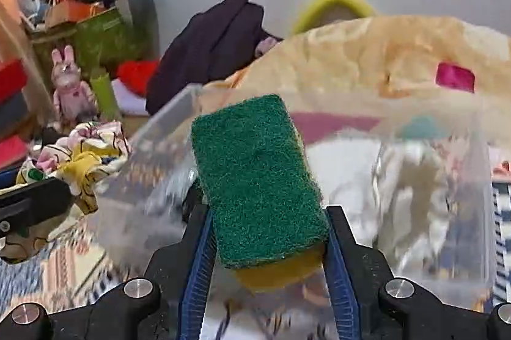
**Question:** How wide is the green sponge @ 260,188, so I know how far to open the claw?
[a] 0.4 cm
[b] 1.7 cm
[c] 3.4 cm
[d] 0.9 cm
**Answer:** c

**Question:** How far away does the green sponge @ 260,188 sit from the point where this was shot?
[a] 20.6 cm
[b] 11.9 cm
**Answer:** b

